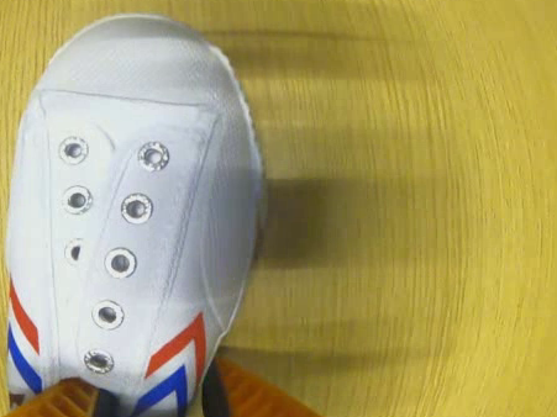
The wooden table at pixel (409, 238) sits 6.4 in from the camera.
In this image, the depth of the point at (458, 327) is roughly 6.6 in.
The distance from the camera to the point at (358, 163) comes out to 6.3 in.
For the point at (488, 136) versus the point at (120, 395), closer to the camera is the point at (120, 395).
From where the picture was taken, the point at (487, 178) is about 6.6 in away.
